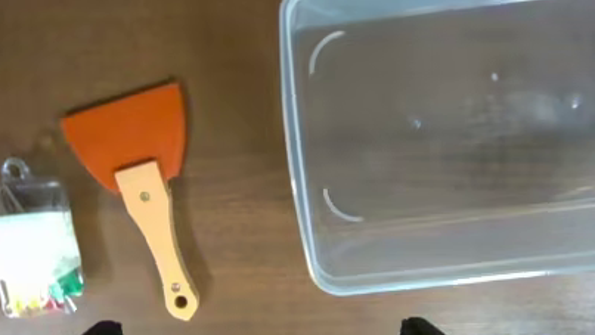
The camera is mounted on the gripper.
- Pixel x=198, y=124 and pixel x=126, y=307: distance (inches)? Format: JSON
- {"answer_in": 6.5}
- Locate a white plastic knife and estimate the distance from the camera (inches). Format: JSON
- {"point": null, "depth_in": null}
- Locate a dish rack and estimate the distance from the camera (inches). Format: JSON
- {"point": null, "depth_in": null}
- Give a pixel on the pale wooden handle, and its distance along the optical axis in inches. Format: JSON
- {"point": [143, 168], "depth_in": 14.1}
